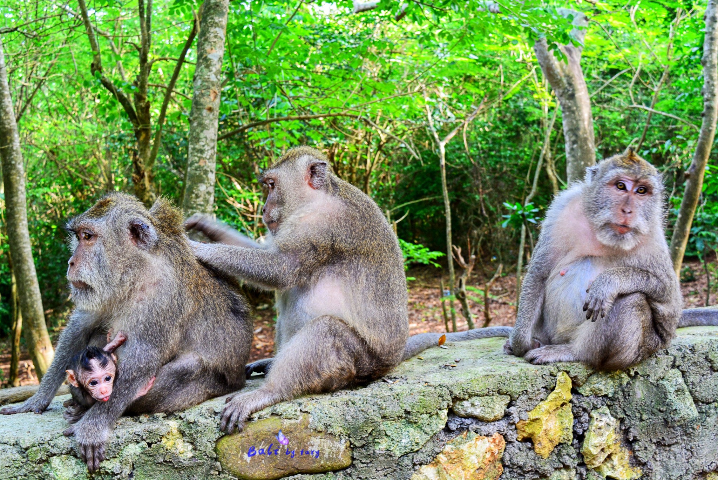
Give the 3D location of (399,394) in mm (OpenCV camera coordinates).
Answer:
(234, 894, 3391)

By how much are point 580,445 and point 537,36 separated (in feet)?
11.8

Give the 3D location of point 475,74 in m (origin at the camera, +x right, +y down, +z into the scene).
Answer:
(1.87, -2.65, 9.42)

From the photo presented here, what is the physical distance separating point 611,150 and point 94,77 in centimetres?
1161

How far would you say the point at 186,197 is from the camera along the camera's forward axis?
4.61 meters

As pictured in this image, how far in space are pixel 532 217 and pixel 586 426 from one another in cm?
453

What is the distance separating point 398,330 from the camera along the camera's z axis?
388 cm

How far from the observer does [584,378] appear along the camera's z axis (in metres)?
3.77

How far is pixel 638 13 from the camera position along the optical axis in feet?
29.5

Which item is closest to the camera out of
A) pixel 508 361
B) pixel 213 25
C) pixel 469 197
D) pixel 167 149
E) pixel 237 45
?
pixel 508 361

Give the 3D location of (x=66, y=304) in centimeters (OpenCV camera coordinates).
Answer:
(-650, 144, 1308)

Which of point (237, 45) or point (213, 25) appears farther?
point (237, 45)

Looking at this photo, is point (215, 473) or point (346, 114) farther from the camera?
point (346, 114)

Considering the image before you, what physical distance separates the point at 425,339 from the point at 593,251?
1.52m

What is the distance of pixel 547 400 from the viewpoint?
3.65 m

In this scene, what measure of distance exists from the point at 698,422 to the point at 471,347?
165 centimetres

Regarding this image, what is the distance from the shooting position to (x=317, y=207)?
3889 millimetres

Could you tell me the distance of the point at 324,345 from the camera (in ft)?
11.3

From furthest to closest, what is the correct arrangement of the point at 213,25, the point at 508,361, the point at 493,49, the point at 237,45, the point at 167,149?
1. the point at 167,149
2. the point at 493,49
3. the point at 237,45
4. the point at 213,25
5. the point at 508,361

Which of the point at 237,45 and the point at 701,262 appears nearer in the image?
the point at 237,45

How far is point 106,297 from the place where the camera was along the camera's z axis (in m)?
3.28

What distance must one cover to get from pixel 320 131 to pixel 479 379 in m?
6.51

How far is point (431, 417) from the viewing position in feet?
11.3
